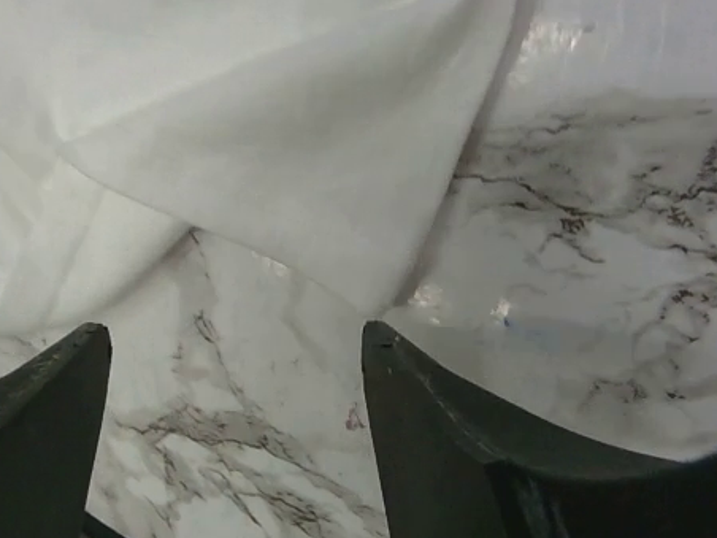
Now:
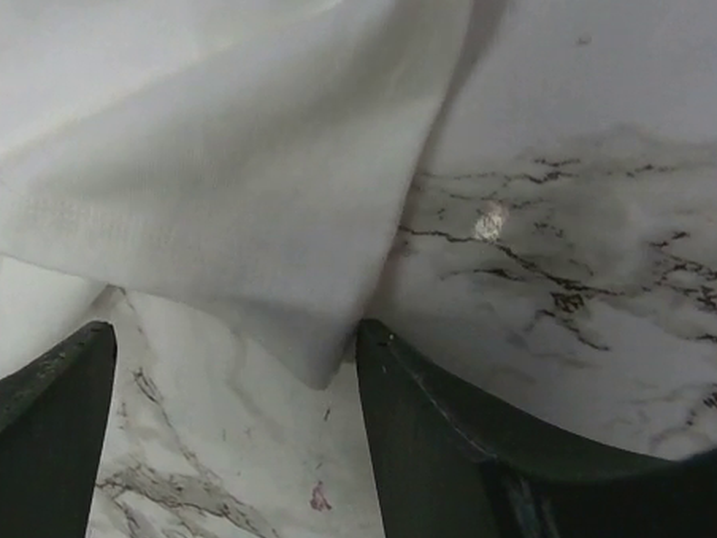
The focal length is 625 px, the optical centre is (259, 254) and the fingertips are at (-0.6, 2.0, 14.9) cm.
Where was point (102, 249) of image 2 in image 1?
[198, 196]
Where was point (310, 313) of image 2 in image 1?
[369, 259]
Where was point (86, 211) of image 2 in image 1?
[192, 161]
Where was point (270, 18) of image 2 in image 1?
[362, 9]
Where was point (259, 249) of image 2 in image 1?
[331, 203]
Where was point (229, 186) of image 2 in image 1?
[314, 146]
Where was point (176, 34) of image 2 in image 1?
[284, 20]
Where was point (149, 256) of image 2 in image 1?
[236, 204]
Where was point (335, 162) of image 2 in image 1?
[402, 129]
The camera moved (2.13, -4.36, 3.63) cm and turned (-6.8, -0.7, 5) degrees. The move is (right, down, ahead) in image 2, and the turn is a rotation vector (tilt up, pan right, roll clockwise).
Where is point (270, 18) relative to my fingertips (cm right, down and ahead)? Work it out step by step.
In image 1: (362, 9)
Lens distortion: small
Corrected for the turn = (362, 9) rotated by (6.8, 0.7, -5) degrees = (350, -91)
Shift in y = -91 - 18 = -109 px
Pixels from centre = -91 - 254 = -345 px
Depth = (focal length * move down - pixels from centre * move ahead) / shift = (625 * (-4.36) - (-345) * 3.63) / (-109) = (-2725 - (-1252.35)) / (-109) = -1472.65 / (-109) = 13.5 cm
Right of the camera = (x - centre x) * depth / focal length = (270 - 259) * 13.5 / 625 = 0.2 cm
Down from the camera = (y - centre y) * depth / focal length = (18 - 254) * 13.5 / 625 = -5.1 cm
From the fingertips = (right, down, depth) - fingertips = (0.2, -5.1, 13.5) - (-0.6, 2.0, 14.9) = (0.8, -7.1, -1.4) cm
Between the fingers? no
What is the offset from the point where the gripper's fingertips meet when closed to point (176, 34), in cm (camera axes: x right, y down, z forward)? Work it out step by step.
In image 1: (284, 20)
Lens distortion: small
Corrected for the turn = (284, 20) rotated by (6.8, 0.7, -5) degrees = (268, -71)
Shift in y = -71 - 34 = -105 px
Pixels from centre = -71 - 254 = -325 px
Depth = (focal length * move down - pixels from centre * move ahead) / shift = (625 * (-4.36) - (-325) * 3.63) / (-105) = (-2725 - (-1179.75)) / (-105) = -1545.25 / (-105) = 14.7 cm
Right of the camera = (x - centre x) * depth / focal length = (176 - 259) * 14.7 / 625 = -2.0 cm
Down from the camera = (y - centre y) * depth / focal length = (34 - 254) * 14.7 / 625 = -5.2 cm
From the fingertips = (right, down, depth) - fingertips = (-2.0, -5.2, 14.7) - (-0.6, 2.0, 14.9) = (-1.4, -7.2, -0.2) cm
Between the fingers? no
